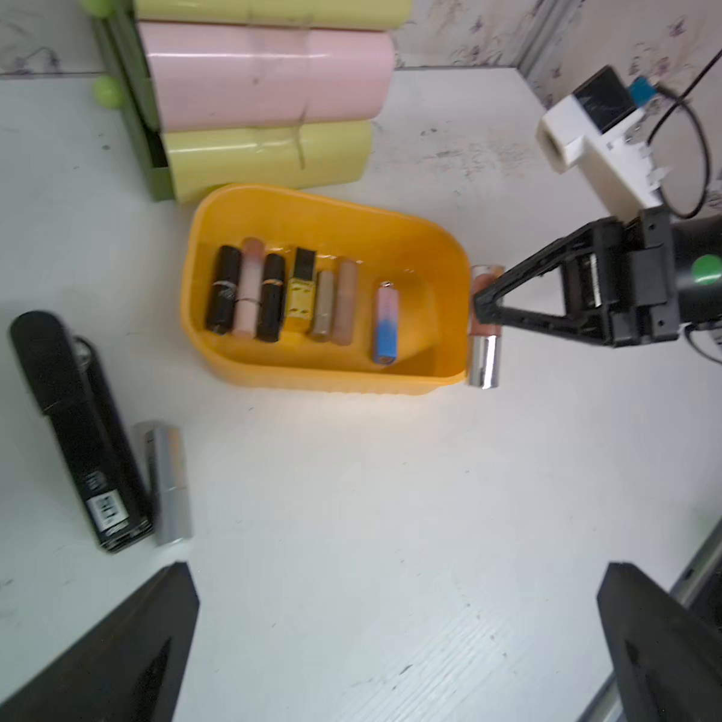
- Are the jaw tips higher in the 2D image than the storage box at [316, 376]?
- no
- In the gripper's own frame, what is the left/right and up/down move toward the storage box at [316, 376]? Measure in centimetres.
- 7.1 centimetres left, 6.1 centimetres down
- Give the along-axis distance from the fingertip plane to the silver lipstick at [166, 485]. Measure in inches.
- 5.8 inches
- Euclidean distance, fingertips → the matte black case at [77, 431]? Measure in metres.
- 0.256 metres
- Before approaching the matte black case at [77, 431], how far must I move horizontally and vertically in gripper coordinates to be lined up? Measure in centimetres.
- 20.4 centimetres left, 6.3 centimetres down
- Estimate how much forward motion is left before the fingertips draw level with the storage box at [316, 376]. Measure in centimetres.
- 20.0 centimetres
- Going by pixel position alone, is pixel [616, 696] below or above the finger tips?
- below
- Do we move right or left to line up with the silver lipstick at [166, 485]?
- left
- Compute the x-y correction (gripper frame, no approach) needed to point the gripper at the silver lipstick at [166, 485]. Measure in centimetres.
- 16.6 centimetres left, 11.0 centimetres down
